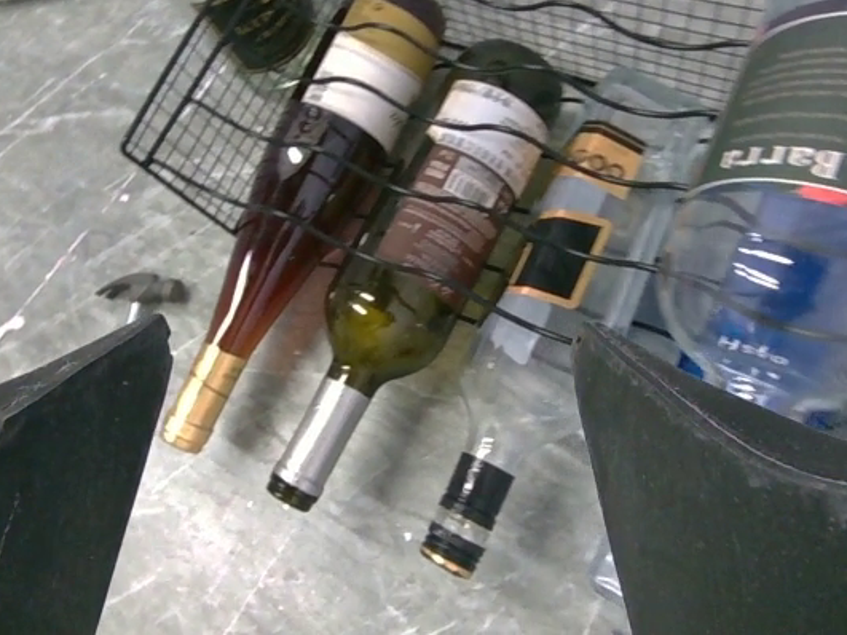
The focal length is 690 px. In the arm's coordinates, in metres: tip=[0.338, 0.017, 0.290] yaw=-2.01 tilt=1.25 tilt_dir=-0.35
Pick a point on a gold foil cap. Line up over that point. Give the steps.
Gold foil cap: pixel (219, 367)
Going straight down, the gripper lands at: (501, 438)
Gap right in the image ≈ -0.167 m
Gap up in the image ≈ 0.047 m
Image right, in the arm's axes = (cos(yaw), sin(yaw)) = (cos(-2.01), sin(-2.01)) = (-0.425, -0.905)
Image up, in the arm's axes = (-sin(yaw), cos(yaw)) = (0.905, -0.425)
Move = gap right · image right + gap up · image up = -0.167 · (-0.425, -0.905) + 0.047 · (0.905, -0.425) = (0.114, 0.131) m
Goal = tip + move = (0.338, 0.017) + (0.114, 0.131) = (0.452, 0.148) m
Distance to move = √(0.114² + 0.131²) = 0.174 m
Lined up to begin with (within 0.02 m)? 0.174 ≥ 0.02, so no
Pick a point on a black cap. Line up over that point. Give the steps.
Black cap: pixel (482, 482)
Going straight down, the gripper lands at: (501, 438)
Gap right in the image ≈ -0.010 m
Gap up in the image ≈ -0.021 m
Image right, in the arm's axes = (cos(yaw), sin(yaw)) = (cos(-2.01), sin(-2.01)) = (-0.425, -0.905)
Image up, in the arm's axes = (-sin(yaw), cos(yaw)) = (0.905, -0.425)
Move = gap right · image right + gap up · image up = -0.010 · (-0.425, -0.905) + (-0.021) · (0.905, -0.425) = (-0.015, 0.018) m
Goal = tip + move = (0.338, 0.017) + (-0.015, 0.018) = (0.323, 0.035) m
Distance to move = √((-0.015)² + 0.018²) = 0.023 m
Lined up to begin with (within 0.02 m)? 0.023 ≥ 0.02, so no
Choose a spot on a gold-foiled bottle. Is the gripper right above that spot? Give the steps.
Gold-foiled bottle: pixel (337, 139)
Going straight down, the gripper lands at: (501, 438)
Gap right in the image ≈ -0.087 m
Gap up in the image ≈ 0.177 m
Image right, in the arm's axes = (cos(yaw), sin(yaw)) = (cos(-2.01), sin(-2.01)) = (-0.425, -0.905)
Image up, in the arm's axes = (-sin(yaw), cos(yaw)) = (0.905, -0.425)
Move = gap right · image right + gap up · image up = -0.087 · (-0.425, -0.905) + 0.177 · (0.905, -0.425) = (0.197, 0.004) m
Goal = tip + move = (0.338, 0.017) + (0.197, 0.004) = (0.535, 0.021) m
Distance to move = √(0.197² + 0.004²) = 0.197 m
Lined up (within 0.02 m)? 0.197 ≥ 0.02, so no
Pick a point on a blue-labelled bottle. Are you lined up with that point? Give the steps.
Blue-labelled bottle: pixel (830, 224)
Going straight down, the gripper lands at: (501, 438)
Gap right in the image ≈ 0.122 m
Gap up in the image ≈ 0.048 m
Image right, in the arm's axes = (cos(yaw), sin(yaw)) = (cos(-2.01), sin(-2.01)) = (-0.425, -0.905)
Image up, in the arm's axes = (-sin(yaw), cos(yaw)) = (0.905, -0.425)
Move = gap right · image right + gap up · image up = 0.122 · (-0.425, -0.905) + 0.048 · (0.905, -0.425) = (-0.008, -0.131) m
Goal = tip + move = (0.338, 0.017) + (-0.008, -0.131) = (0.330, -0.114) m
Distance to move = √((-0.008)² + (-0.131)²) = 0.131 m
Lined up (within 0.02 m)? 0.131 ≥ 0.02, so no
